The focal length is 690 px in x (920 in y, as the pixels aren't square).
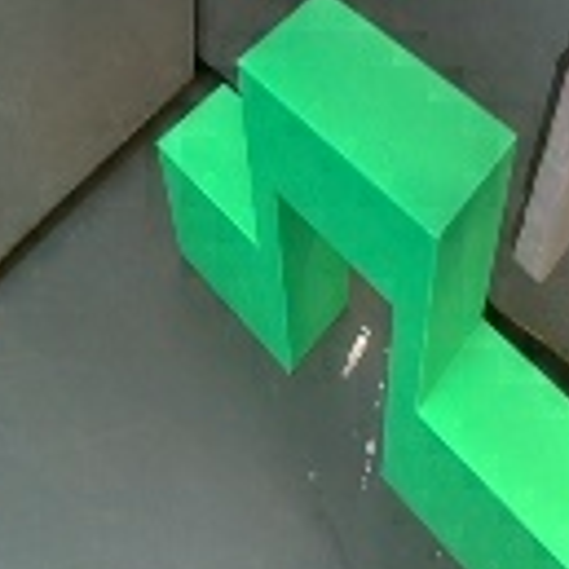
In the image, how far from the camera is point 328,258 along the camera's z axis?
22.7cm

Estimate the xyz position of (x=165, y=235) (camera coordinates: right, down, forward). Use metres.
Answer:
(-0.046, -0.015, 0.274)

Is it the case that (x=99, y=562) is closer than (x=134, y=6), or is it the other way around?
(x=99, y=562)

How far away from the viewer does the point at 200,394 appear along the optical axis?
24.2 centimetres

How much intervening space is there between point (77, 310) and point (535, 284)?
0.164 metres

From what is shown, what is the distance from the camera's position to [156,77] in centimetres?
29.2

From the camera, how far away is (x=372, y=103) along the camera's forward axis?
0.157m

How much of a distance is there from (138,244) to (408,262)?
0.147 m

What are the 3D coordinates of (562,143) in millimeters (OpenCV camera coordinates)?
(48, -18, 115)

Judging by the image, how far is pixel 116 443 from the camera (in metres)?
0.236

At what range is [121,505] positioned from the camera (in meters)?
0.226

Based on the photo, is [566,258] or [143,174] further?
[143,174]

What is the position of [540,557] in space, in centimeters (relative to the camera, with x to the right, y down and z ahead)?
(6.3, 5.1, 17.0)

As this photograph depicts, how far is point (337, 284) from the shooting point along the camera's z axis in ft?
0.786

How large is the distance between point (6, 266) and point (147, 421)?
0.079 meters

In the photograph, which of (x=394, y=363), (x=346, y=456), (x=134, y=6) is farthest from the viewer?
(x=134, y=6)

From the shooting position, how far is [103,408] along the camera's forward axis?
0.795ft

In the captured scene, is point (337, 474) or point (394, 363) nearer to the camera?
point (394, 363)

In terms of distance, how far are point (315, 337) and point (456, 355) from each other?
6.7 cm

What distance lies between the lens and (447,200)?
0.143m

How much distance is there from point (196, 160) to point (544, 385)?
0.120 meters

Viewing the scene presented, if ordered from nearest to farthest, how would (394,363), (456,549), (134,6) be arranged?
1. (394,363)
2. (456,549)
3. (134,6)

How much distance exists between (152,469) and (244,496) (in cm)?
3.1
